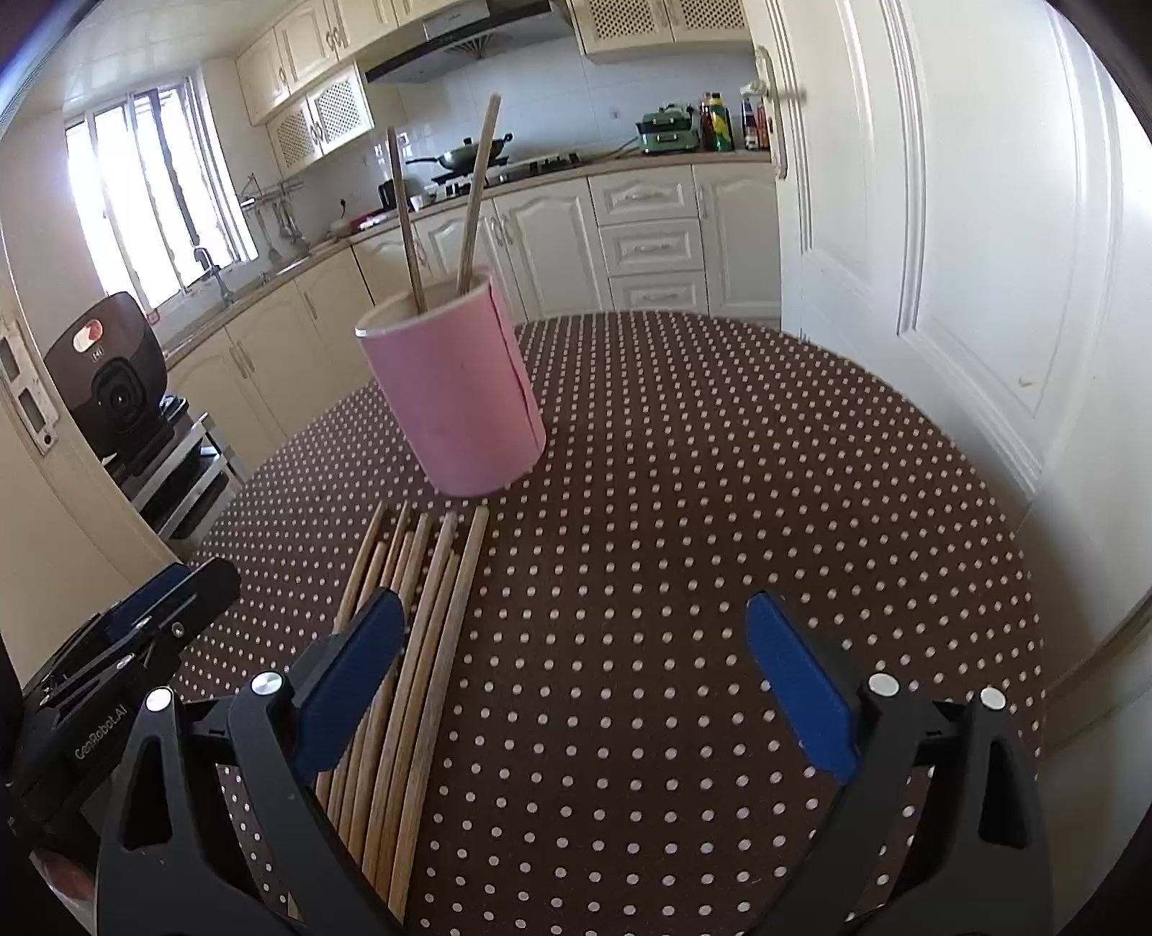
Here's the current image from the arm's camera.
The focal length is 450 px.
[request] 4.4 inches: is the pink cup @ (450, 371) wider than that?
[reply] no
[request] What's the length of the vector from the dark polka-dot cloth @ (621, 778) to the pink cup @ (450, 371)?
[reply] around 7 inches
